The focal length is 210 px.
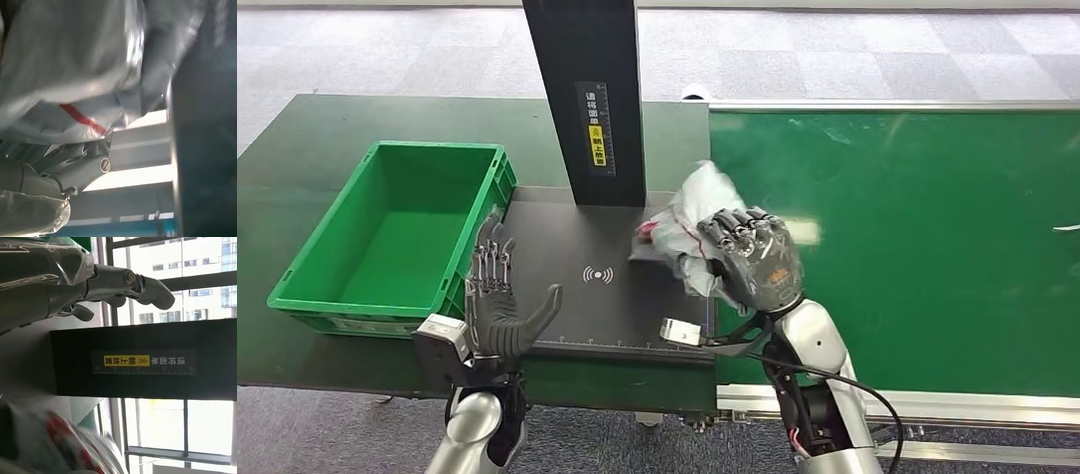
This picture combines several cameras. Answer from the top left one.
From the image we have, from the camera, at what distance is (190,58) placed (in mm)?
344

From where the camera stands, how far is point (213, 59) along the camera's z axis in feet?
1.133

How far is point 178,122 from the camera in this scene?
0.400 meters

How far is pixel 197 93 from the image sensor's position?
0.374 metres

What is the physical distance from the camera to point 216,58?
345 millimetres

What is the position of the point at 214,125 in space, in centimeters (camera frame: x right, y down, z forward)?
(16.7, 1.2, 40.2)

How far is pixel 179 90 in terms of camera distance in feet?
1.215

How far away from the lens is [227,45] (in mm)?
335

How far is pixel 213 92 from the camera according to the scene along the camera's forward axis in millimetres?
372

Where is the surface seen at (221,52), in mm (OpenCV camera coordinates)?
(151, -99, 340)

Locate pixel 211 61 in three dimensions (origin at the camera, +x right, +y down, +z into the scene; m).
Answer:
(0.140, -0.088, 0.346)

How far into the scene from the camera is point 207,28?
0.322 meters
